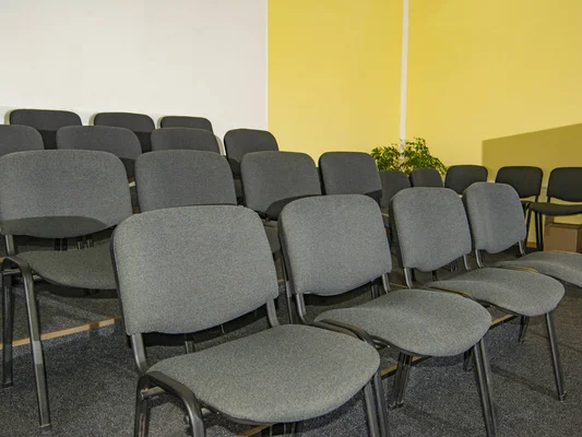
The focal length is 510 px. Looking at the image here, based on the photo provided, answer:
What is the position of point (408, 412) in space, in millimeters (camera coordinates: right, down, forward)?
(440, 723, 1890)

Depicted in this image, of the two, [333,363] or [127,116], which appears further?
[127,116]

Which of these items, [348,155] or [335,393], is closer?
[335,393]

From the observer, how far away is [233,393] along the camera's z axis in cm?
109

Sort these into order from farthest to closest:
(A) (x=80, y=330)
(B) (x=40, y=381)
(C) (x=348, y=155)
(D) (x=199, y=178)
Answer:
1. (C) (x=348, y=155)
2. (D) (x=199, y=178)
3. (A) (x=80, y=330)
4. (B) (x=40, y=381)

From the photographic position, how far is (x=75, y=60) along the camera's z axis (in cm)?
373

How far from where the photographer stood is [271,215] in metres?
2.63

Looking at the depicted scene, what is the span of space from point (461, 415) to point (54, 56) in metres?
3.48

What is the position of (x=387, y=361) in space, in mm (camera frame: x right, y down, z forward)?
(413, 613, 2178)

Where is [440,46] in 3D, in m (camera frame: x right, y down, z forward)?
(1.84, -2.12, 6.24)

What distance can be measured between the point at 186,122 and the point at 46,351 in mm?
2396

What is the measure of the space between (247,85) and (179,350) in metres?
3.19

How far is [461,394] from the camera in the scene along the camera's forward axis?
2043 millimetres

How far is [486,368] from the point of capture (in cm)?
165

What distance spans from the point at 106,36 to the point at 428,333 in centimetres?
347

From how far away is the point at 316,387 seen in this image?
3.67 feet

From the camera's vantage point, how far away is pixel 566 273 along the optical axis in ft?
7.56

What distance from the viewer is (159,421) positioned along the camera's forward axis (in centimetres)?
167

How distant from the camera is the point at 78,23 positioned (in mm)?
3730

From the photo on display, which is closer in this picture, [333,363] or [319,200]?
[333,363]

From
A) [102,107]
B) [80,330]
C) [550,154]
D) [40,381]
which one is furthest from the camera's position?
[550,154]

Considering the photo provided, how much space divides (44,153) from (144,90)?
7.13 feet

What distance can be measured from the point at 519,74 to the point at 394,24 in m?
1.74
